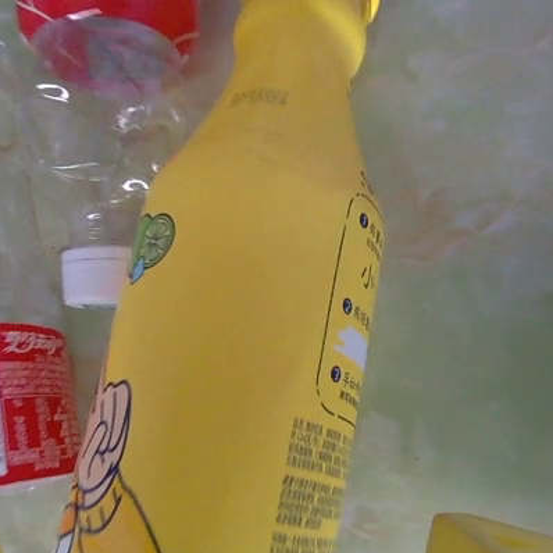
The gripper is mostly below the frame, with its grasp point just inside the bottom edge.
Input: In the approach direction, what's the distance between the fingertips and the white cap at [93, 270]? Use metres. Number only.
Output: 0.095
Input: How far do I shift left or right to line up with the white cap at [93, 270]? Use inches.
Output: left by 1.4
